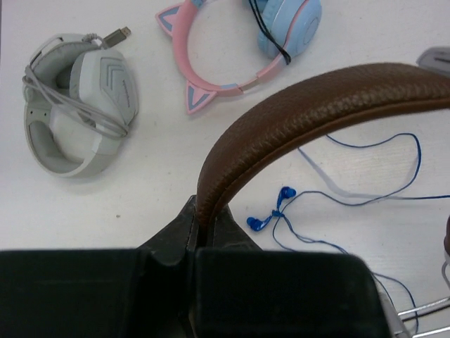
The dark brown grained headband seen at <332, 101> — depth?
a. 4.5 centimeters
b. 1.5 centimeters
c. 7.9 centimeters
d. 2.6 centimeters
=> c
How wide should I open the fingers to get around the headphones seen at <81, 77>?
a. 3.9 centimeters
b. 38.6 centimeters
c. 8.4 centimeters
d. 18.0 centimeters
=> d
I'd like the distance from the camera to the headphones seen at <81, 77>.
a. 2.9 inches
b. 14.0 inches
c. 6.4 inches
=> b
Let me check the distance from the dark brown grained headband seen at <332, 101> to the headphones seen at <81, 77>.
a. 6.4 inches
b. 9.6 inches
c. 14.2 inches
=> c
